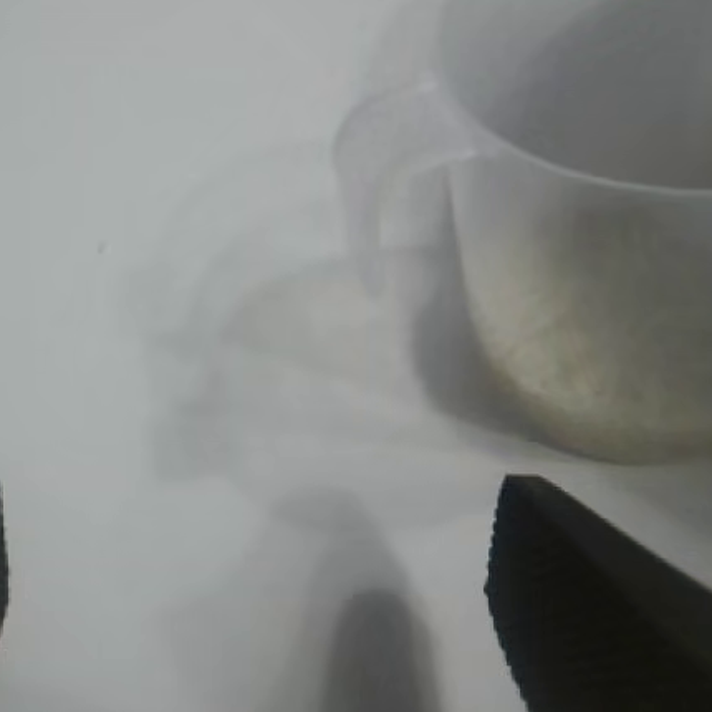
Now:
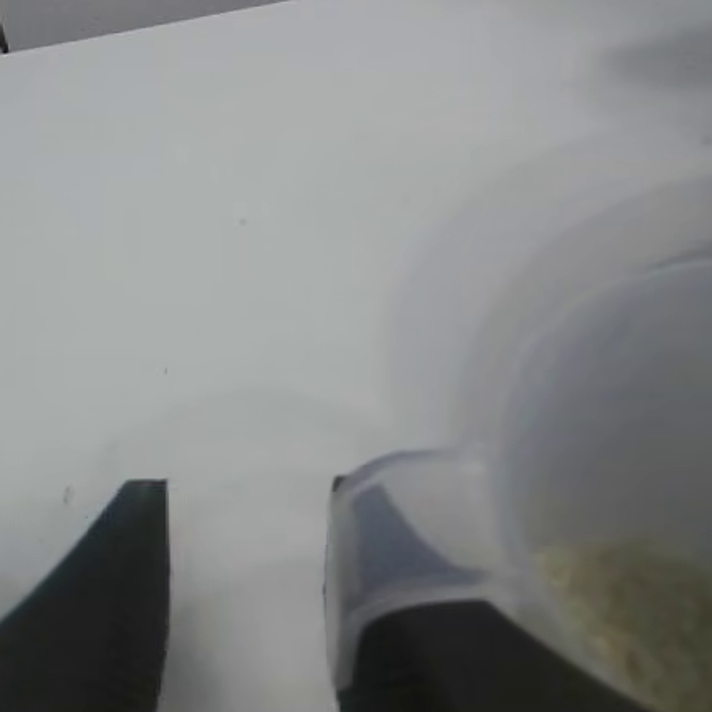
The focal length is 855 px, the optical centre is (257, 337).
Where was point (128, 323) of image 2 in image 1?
[137, 118]
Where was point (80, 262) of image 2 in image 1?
[93, 77]
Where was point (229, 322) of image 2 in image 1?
[222, 103]
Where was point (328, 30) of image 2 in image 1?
out of view
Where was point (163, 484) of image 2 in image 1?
on the gripper
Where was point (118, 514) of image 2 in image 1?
on the gripper
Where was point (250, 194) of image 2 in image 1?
out of view
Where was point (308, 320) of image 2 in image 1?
[289, 91]
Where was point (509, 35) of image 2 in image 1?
out of view
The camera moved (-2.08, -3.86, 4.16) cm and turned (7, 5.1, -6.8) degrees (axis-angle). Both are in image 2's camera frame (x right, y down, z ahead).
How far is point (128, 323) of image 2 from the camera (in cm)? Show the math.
In image 1: (137, 118)
Lens distortion: small
Corrected for the turn = (137, 118) rotated by (-7, -5.1, 6.8) degrees = (83, 207)
Disparity in y = 207 − 323 = -116 px
Pixels from centre = 207 − 337 = -130 px
Depth = (focal length × move down − pixels from centre × move ahead) ÷ disparity = (855 × (-3.86) − (-130) × 4.16) ÷ (-116) = (-3300.3 − (-540.8)) ÷ (-116) = -2759.5 ÷ (-116) = 23.8 cm
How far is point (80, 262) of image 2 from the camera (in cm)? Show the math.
In image 1: (93, 77)
Lens distortion: small
Corrected for the turn = (93, 77) rotated by (-7, -5.1, 6.8) degrees = (45, 162)
Disparity in y = 162 − 262 = -100 px
Pixels from centre = 162 − 337 = -175 px
Depth = (focal length × move down − pixels from centre × move ahead) ÷ disparity = (855 × (-3.86) − (-175) × 4.16) ÷ (-100) = (-3300.3 − (-728)) ÷ (-100) = -2572.3 ÷ (-100) = 25.7 cm
